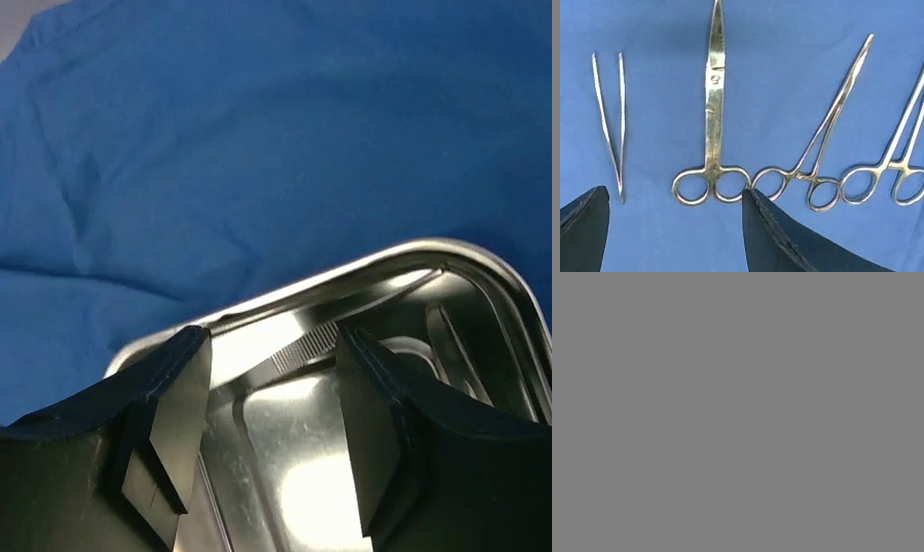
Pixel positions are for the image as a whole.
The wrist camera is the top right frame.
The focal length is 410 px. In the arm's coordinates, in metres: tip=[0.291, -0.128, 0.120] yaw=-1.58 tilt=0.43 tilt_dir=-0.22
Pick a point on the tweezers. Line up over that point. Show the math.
Tweezers: at (623, 117)
Spot straight below the gripper: (668, 100)
Error right in the image ≈ -0.027 m
Error up in the image ≈ -0.010 m
Image right, in the arm's axes = (cos(yaw), sin(yaw)) = (cos(-1.58), sin(-1.58)) = (-0.009, -1.000)
Image up, in the arm's axes = (-sin(yaw), cos(yaw)) = (1.000, -0.009)
Move = error right × image right + error up × image up = -0.027 × (-0.009, -1.000) + (-0.010) × (1.000, -0.009) = (-0.010, 0.027) m
New position = tip + move = (0.291, -0.128) + (-0.010, 0.027) = (0.281, -0.101) m
Length of the move = √((-0.010)² + 0.027²) = 0.029 m
Lined up to begin with (within 0.02 m)? 0.029 ≥ 0.02, so no
